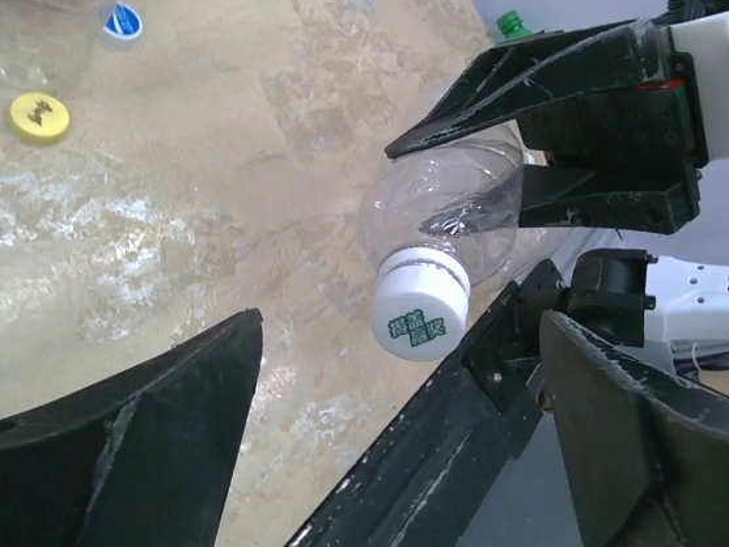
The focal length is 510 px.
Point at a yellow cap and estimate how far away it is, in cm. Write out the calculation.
Location: (39, 118)
Edges: (39, 93), (39, 143)
Span in the image = 143 − 93 = 50 px
Physical span ≈ 3.1 cm
Depth = focal length × physical span / span in the image = 510 × 3.1 / 50 = 31.6 cm
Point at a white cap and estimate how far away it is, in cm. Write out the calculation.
Location: (420, 308)
Edges: (416, 360), (425, 248)
Span in the image = √((425 − 416)² + (360 − 248)²) = 112 px
Physical span ≈ 3.6 cm
Depth = focal length × physical span / span in the image = 510 × 3.6 / 112 = 16.4 cm
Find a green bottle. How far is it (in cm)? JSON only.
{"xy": [511, 24], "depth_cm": 67.6}
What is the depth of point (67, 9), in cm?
25.0
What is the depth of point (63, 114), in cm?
31.1
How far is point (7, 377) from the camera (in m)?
0.27
